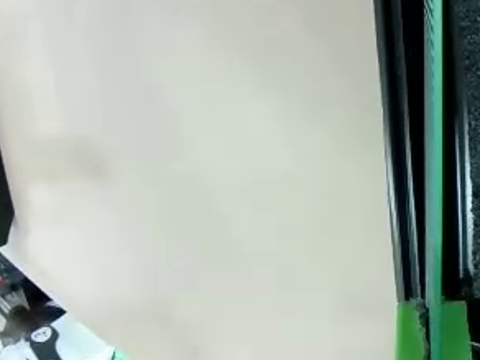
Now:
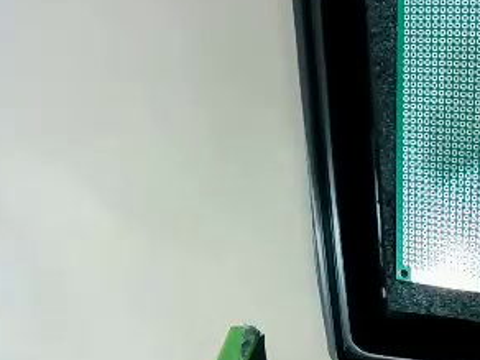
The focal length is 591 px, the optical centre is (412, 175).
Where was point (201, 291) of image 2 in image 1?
[304, 255]
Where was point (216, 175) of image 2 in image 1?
[319, 149]
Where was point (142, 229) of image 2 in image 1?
[252, 193]
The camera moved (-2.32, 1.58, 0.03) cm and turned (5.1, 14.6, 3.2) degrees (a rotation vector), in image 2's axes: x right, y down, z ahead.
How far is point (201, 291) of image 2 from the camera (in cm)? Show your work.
In image 1: (304, 255)
Lens distortion: too large to triangulate
Estimated depth: about 27.4 cm
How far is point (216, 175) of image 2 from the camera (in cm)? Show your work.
In image 1: (319, 149)
Lens distortion: too large to triangulate
Estimated depth: about 25.2 cm
